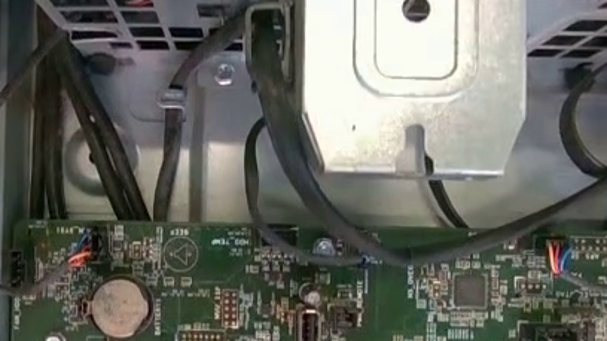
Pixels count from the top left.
Q: Determine the physical width of the coin battery. Answer in a sentence.
A: The physical width of the coin battery comes out to 22 mm.
Q: Measure the straight-line distance from the metal drive cage at pixel (415, 20) to the coin battery at pixel (119, 306). Answer in a sentence.
A: As the crow flies, the metal drive cage to the coin battery is 130 mm.
Q: Please tell me the depth of the coin battery as seen from the camera. Answer in a sentence.
A: The camera's distance to the coin battery comes out to 203 mm.
Q: What distance separates the metal drive cage from the camera? Answer in a sentence.
A: From where the picture was taken, the metal drive cage is about 128 mm away.
